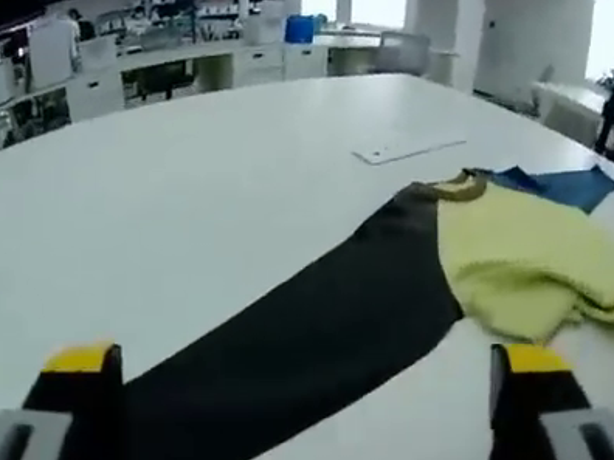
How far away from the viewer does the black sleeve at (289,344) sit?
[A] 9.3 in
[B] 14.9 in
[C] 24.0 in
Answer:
[A] 9.3 in
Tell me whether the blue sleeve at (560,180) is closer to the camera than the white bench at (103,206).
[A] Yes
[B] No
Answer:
[B] No
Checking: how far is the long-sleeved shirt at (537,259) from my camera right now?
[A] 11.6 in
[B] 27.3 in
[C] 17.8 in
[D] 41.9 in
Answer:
[A] 11.6 in
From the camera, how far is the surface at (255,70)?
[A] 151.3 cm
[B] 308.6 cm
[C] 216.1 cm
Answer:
[C] 216.1 cm
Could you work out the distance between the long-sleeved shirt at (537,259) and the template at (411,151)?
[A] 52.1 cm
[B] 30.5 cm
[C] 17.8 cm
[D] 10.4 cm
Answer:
[B] 30.5 cm
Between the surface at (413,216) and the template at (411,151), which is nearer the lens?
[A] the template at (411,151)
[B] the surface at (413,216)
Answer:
[B] the surface at (413,216)
